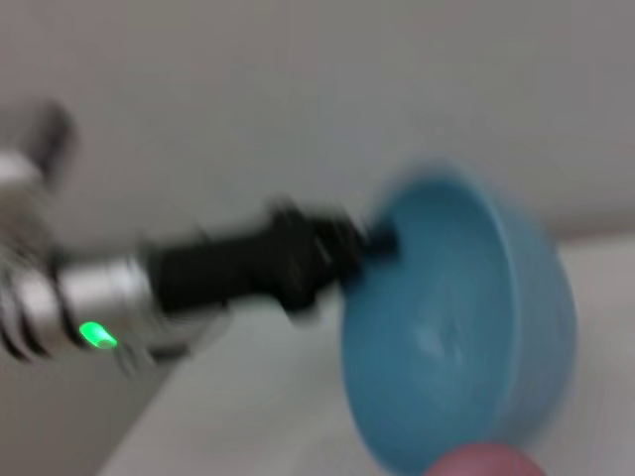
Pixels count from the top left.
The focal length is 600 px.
Q: Depth-wise, which is further back, point (x=85, y=48) or point (x=285, y=70)? Answer in a sentence.
A: Of point (x=85, y=48) and point (x=285, y=70), the one farther from the camera is point (x=85, y=48).
Q: depth from camera for point (x=76, y=86)
In cm, please. Answer in a sentence.
A: The distance between the lens and point (x=76, y=86) is 71.0 cm.
Q: whats closer to the camera point (x=228, y=84) or point (x=540, y=82)
Answer in a sentence.
A: Weighing point (x=228, y=84) against point (x=540, y=82) for camera distance, the nearer is point (x=540, y=82).
Q: How far off is point (x=172, y=85) from whoever took this picture in cm? Answer in a sentence.
A: From the viewpoint of this photo, point (x=172, y=85) is 63.9 cm away.
Q: Distance between point (x=172, y=85) and point (x=604, y=235) please
In cm, please. Answer in a sentence.
A: Point (x=172, y=85) and point (x=604, y=235) sit about 45.0 cm from each other.
Q: Camera distance of point (x=604, y=235) in cm? Answer in a sentence.
A: Point (x=604, y=235) sits 53.4 cm from the camera.
